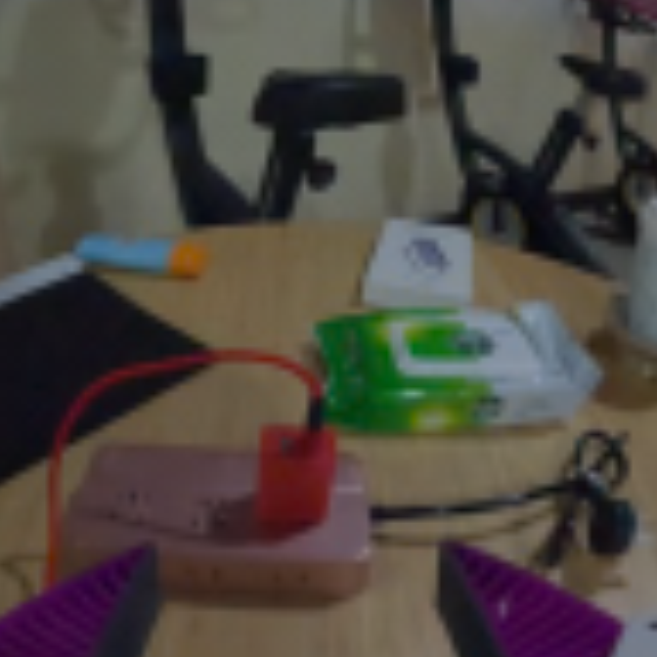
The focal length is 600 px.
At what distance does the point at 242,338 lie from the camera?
0.52m

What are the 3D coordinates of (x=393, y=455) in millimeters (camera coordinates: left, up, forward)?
(-45, -86, 403)

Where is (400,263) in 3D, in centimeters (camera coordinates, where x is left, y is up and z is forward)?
(-7.4, 6.7, 60.9)

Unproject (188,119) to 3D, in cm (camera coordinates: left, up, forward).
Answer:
(35.8, 54.0, 145.1)

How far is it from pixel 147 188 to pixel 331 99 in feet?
4.00

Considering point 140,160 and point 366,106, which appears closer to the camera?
point 366,106

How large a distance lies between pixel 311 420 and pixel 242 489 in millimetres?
72

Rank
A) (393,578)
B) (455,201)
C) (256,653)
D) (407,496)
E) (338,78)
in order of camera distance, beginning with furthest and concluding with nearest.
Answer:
(455,201)
(338,78)
(407,496)
(393,578)
(256,653)

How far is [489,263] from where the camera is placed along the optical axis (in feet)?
2.28

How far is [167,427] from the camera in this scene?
40.9 centimetres

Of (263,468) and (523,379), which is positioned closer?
(263,468)

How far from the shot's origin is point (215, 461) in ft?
1.11

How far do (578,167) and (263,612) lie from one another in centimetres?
380.4

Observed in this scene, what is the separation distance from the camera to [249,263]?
0.65m

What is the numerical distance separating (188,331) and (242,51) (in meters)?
1.73

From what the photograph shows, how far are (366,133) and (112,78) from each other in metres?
1.09

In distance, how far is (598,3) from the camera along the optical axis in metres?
2.53

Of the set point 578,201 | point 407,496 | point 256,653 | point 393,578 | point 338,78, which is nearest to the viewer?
point 256,653

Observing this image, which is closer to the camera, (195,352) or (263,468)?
(263,468)

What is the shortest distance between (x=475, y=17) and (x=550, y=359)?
255.0 cm

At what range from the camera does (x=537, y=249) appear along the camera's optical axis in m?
2.02

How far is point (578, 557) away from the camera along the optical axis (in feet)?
1.06

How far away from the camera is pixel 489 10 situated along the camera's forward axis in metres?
2.49
